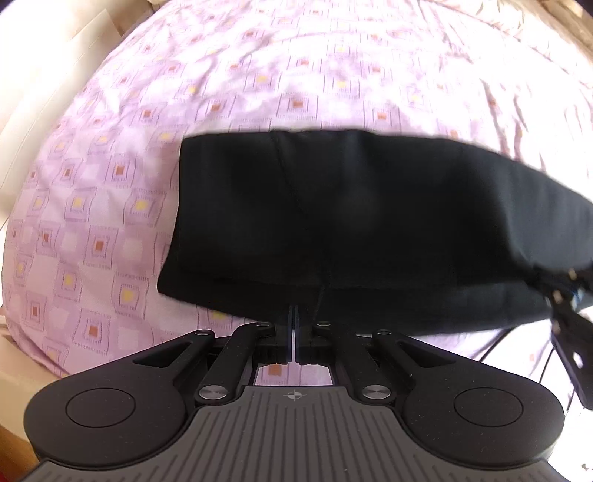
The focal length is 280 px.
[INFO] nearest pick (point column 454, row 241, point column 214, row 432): Point column 214, row 432.
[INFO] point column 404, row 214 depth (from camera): 161 millimetres.
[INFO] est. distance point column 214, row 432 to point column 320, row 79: 312 millimetres.
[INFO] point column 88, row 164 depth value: 233 millimetres.
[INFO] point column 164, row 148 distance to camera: 236 millimetres.
